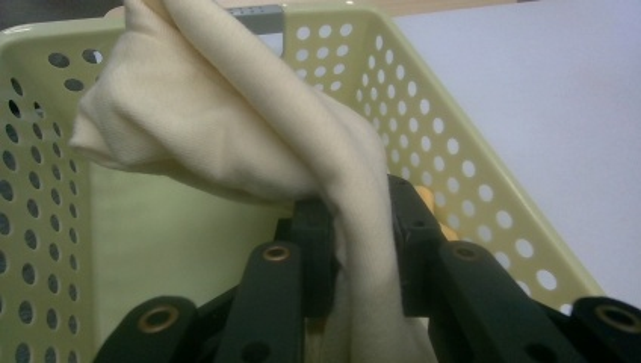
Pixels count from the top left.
Prompt: Camera-to-spot at pixel (386, 141) range?
[1] 41.2 centimeters
[2] 23.0 centimeters
Response: 2

Prompt: Camera-to-spot at pixel (597, 71) range?
[1] 67.8 centimeters
[2] 19.3 centimeters
[3] 36.1 centimeters
[4] 10.3 centimeters
Response: 3

Prompt: Camera-to-spot at pixel (389, 89) range?
[1] 39.9 centimeters
[2] 21.5 centimeters
[3] 74.0 centimeters
[4] 137.1 centimeters
Response: 2

Prompt: Camera-to-spot at pixel (180, 50) range?
[1] 8.5 centimeters
[2] 35.5 centimeters
[3] 17.4 centimeters
Response: 1

Prompt: Camera-to-spot at pixel (94, 55) range?
[1] 36.2 centimeters
[2] 8.4 centimeters
[3] 74.9 centimeters
[4] 17.5 centimeters
Response: 4

Prompt: Camera-to-spot at pixel (431, 230) range?
[1] 12.2 centimeters
[2] 7.8 centimeters
Response: 2

